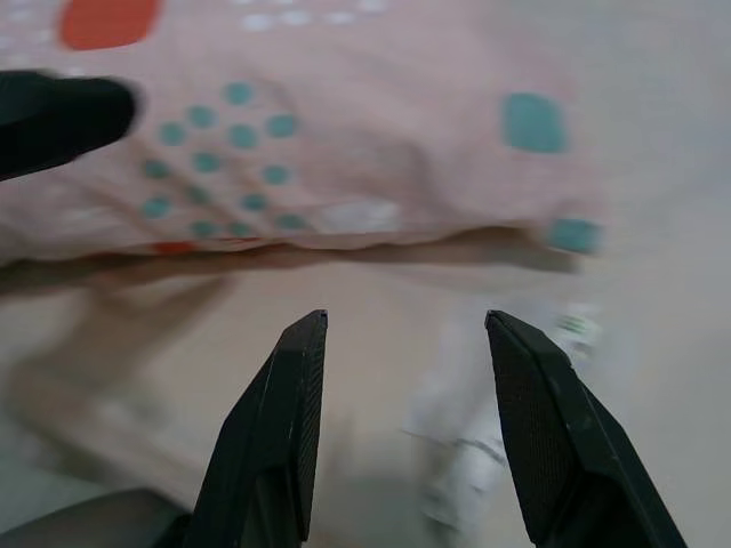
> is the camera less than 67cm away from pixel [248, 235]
yep
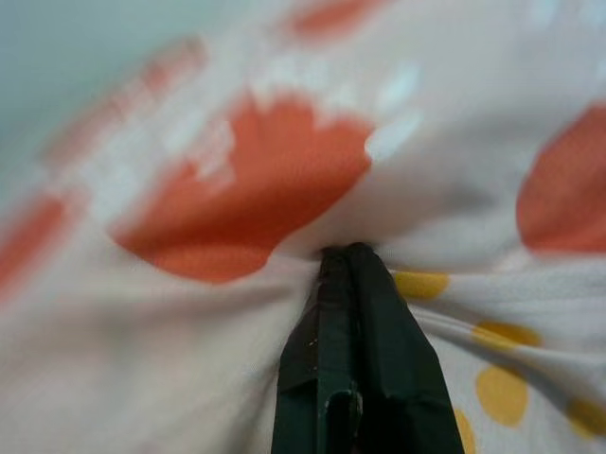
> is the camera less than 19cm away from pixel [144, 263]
yep
